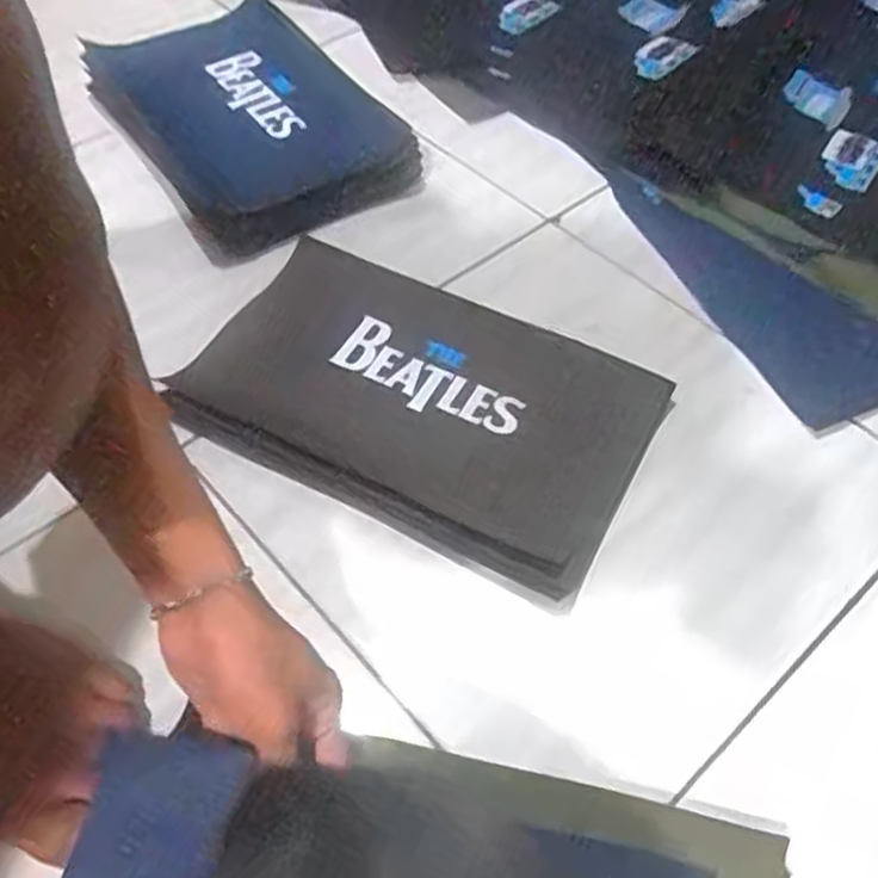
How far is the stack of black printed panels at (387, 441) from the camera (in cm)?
62.5
